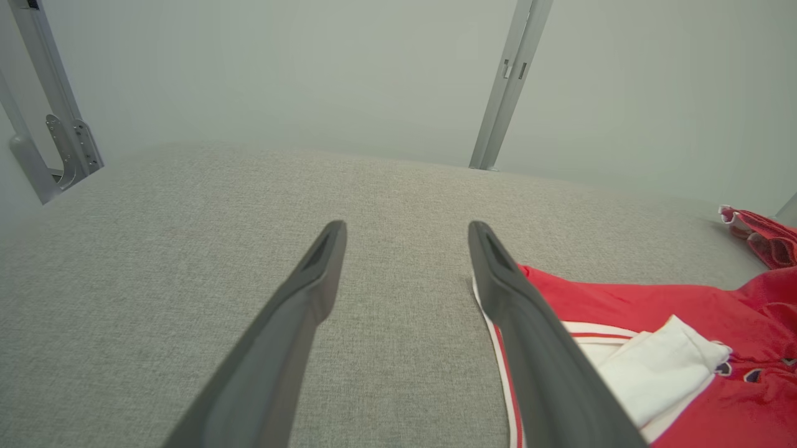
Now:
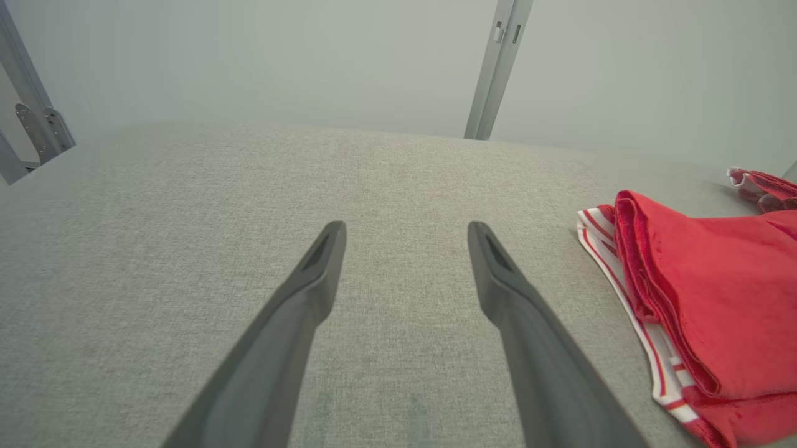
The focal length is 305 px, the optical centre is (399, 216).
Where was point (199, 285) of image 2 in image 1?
[237, 300]
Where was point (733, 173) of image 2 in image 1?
[724, 211]
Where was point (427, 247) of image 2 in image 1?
[437, 274]
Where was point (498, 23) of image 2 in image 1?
[505, 61]
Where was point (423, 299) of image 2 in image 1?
[433, 321]
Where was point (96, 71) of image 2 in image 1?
[127, 88]
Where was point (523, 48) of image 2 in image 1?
[528, 84]
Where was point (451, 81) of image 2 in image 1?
[459, 111]
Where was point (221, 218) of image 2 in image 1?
[254, 239]
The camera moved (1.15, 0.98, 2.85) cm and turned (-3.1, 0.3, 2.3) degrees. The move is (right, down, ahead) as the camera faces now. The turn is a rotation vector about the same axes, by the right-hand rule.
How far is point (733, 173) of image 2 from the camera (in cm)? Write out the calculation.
Match in image 1: (724, 211)
Lens distortion: too large to triangulate
Estimated depth ≈ 38.7 cm
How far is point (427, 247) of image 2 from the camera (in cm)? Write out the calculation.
Match in image 1: (437, 274)
Lens distortion: small
Without the rotation = (437, 274) rotated by (3.1, -0.3, -2.3) degrees = (437, 256)
Disparity in x = 437 - 427 = 10 px
Pixels from centre = 437 - 399 = 38 px
Depth = (focal length · move right - pixels from centre · move ahead) / disparity = (305 · 1.15 - 38 · 2.85) / 10 = (350.75 - 108.3) / 10 = 242.45 / 10 = 24.2 cm
